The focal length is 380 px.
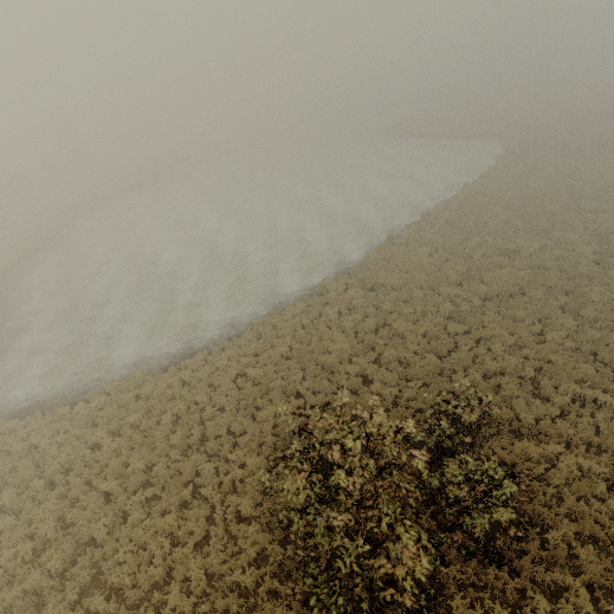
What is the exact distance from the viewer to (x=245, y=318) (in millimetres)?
20280

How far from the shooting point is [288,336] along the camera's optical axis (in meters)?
17.6

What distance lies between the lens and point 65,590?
31.4ft

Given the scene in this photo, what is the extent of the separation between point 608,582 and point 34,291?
32.8 meters

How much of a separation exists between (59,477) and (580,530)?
15.8 meters

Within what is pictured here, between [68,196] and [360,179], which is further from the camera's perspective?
[68,196]

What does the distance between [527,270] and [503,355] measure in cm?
719

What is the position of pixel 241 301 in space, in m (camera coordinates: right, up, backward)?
(-3.91, 0.35, -22.17)

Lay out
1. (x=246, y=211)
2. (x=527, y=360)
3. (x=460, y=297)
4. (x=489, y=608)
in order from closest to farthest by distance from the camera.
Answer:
(x=489, y=608), (x=527, y=360), (x=460, y=297), (x=246, y=211)

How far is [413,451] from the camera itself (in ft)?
24.5

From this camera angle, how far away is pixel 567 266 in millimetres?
20091

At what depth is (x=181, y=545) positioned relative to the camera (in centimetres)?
1059

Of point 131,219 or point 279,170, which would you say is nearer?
point 131,219

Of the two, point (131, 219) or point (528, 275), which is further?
point (131, 219)

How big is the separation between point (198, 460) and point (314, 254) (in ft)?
55.7

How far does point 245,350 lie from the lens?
17436mm

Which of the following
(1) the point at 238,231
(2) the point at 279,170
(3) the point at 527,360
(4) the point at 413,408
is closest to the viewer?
(4) the point at 413,408
